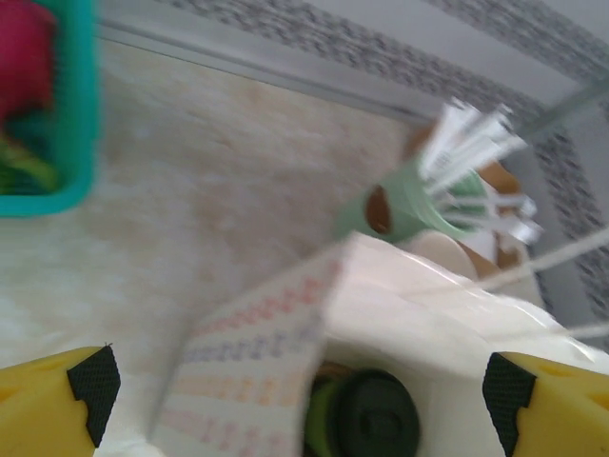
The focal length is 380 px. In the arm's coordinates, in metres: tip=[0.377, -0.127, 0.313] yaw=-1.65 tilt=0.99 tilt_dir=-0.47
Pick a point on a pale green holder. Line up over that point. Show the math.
Pale green holder: at (413, 213)
Going straight down, the gripper lands at: (129, 391)
Offset right in the image ≈ 0.225 m
Offset up in the image ≈ 0.173 m
Image right, in the arm's axes = (cos(yaw), sin(yaw)) = (cos(-1.65), sin(-1.65)) = (-0.079, -0.997)
Image up, in the arm's axes = (-sin(yaw), cos(yaw)) = (0.997, -0.079)
Move = offset right * image right + offset up * image up = 0.225 * (-0.079, -0.997) + 0.173 * (0.997, -0.079) = (0.155, -0.238) m
Goal = tip + move = (0.377, -0.127) + (0.155, -0.238) = (0.532, -0.365) m
Distance to move = sqrt(0.155^2 + (-0.238)^2) = 0.284 m
Lined up before the move (within 0.02 m)? 0.284 >= 0.02, so no
